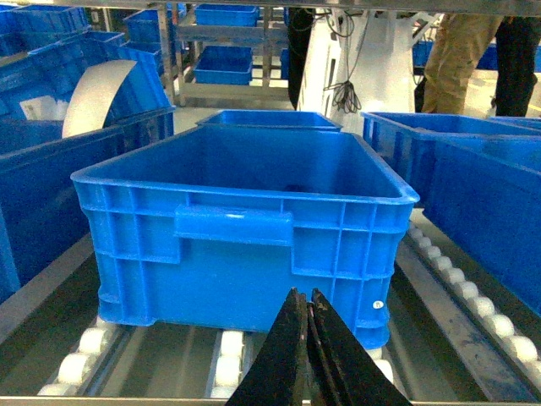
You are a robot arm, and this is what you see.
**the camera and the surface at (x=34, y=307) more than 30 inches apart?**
No.

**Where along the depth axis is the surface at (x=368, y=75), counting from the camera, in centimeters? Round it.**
139 centimeters.

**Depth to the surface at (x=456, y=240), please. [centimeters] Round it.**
59 centimeters.

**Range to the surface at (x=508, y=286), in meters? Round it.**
0.46 meters.

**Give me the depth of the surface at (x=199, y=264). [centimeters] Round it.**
32 centimeters.

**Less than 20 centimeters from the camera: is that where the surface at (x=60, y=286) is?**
No.

